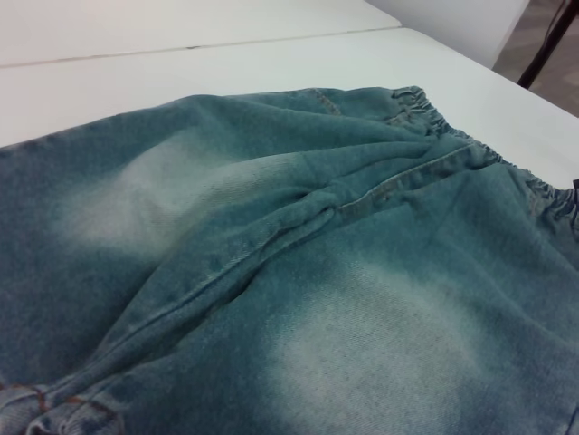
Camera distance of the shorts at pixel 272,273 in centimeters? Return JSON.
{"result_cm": 29}
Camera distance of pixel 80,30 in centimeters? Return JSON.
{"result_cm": 51}
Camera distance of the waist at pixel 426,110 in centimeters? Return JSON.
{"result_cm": 55}
